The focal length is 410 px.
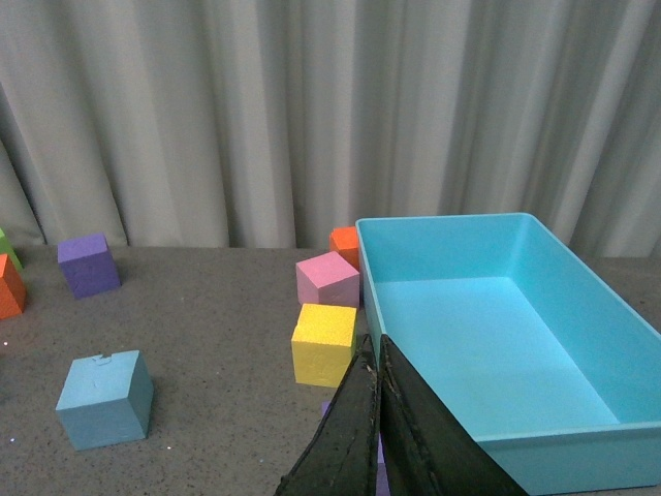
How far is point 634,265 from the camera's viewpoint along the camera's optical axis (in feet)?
2.086

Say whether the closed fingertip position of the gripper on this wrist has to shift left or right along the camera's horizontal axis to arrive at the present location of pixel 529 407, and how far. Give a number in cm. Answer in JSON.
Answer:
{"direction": "right", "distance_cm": 19.0}

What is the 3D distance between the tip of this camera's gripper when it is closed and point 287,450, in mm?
314

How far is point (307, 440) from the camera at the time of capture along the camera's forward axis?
0.378 m

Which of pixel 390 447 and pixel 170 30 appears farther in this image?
pixel 170 30

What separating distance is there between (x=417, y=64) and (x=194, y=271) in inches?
17.38

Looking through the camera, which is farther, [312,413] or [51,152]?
[51,152]

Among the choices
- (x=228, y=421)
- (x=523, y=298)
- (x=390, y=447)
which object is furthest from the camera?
(x=523, y=298)

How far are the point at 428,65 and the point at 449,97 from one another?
0.053 metres

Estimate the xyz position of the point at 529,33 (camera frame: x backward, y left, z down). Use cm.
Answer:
(-53.1, -25.9, -28.6)

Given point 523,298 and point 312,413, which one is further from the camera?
point 523,298

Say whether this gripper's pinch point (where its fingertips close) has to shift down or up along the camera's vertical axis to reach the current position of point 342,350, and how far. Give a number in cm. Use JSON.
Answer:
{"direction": "down", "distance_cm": 7.1}

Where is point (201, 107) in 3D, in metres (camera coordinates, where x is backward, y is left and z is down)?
(-0.576, 0.181, -0.204)

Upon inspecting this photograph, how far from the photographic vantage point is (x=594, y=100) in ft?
1.847

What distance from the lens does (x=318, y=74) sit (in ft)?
1.895

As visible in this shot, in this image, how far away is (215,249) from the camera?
0.680 metres

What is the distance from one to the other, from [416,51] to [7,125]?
0.600m

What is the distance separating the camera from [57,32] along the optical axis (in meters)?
0.517

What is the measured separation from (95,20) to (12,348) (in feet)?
1.370

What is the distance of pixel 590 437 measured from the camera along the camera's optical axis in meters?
0.279

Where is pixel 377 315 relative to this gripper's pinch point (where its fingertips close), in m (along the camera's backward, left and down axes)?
(-0.281, -0.035, 0.035)

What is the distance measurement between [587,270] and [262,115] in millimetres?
443

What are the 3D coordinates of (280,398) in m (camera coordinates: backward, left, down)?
(-0.419, 0.052, 0.148)

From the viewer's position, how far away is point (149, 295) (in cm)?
57.4

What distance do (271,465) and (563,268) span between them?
0.384m

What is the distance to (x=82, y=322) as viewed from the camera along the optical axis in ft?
1.717

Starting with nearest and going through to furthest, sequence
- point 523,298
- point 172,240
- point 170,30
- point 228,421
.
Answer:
point 228,421 → point 170,30 → point 523,298 → point 172,240
